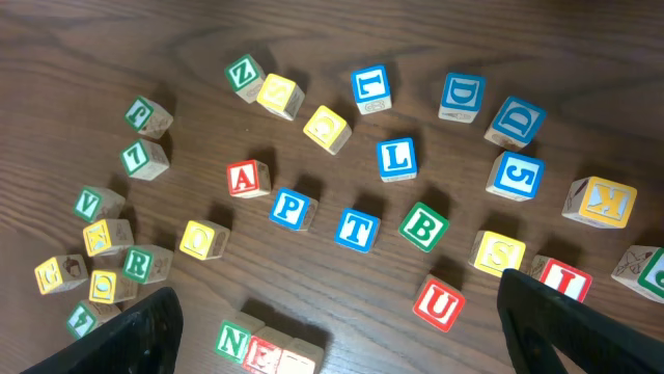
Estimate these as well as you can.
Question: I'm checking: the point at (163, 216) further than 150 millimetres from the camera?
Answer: Yes

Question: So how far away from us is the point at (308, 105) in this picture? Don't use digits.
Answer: Three hundred thirty-six millimetres

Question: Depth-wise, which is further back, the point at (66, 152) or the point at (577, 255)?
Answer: The point at (66, 152)

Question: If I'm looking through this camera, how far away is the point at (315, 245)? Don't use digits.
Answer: Three hundred sixteen millimetres

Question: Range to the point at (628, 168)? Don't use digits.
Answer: Two hundred sixty-four millimetres

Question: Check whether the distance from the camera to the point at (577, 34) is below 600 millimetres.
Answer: Yes

